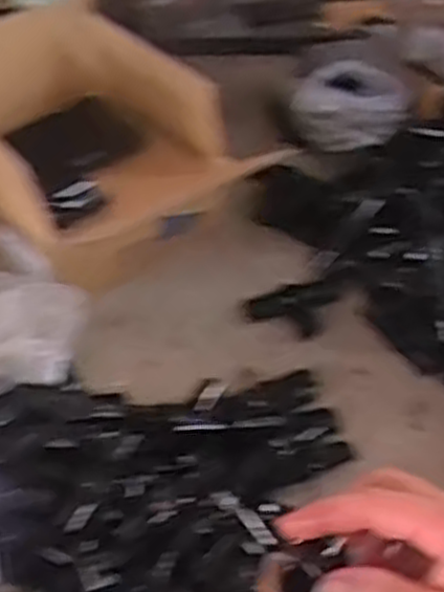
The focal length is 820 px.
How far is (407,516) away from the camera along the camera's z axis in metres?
0.411

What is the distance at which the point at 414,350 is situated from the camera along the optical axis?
1.123m

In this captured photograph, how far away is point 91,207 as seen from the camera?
1172 mm

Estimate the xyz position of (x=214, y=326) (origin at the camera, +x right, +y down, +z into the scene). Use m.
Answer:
(-0.012, 0.042, 1.115)

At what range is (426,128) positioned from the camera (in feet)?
4.277

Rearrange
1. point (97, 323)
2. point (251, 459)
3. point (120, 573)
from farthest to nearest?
point (97, 323) > point (251, 459) > point (120, 573)

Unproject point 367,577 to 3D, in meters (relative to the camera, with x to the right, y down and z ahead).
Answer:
(0.071, 0.138, 0.407)

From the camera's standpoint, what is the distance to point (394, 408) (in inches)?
42.81

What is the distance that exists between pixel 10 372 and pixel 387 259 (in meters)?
0.537

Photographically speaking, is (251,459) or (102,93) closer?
(251,459)

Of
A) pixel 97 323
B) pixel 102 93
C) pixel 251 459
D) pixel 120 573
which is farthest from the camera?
pixel 102 93

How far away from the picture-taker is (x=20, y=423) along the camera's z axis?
95.1 cm

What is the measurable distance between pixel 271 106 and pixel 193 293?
0.596m

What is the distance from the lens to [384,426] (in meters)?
0.998

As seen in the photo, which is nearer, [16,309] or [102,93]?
[16,309]

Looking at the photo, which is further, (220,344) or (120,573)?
(220,344)

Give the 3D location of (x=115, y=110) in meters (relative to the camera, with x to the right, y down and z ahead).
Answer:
(-0.173, -0.301, 1.326)

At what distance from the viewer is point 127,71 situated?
126.8 cm

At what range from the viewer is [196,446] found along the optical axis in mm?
921

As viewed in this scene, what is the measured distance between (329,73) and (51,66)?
19.05 inches

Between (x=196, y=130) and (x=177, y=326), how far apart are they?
32.2 centimetres

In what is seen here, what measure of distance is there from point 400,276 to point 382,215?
116mm

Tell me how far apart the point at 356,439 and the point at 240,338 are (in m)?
0.221
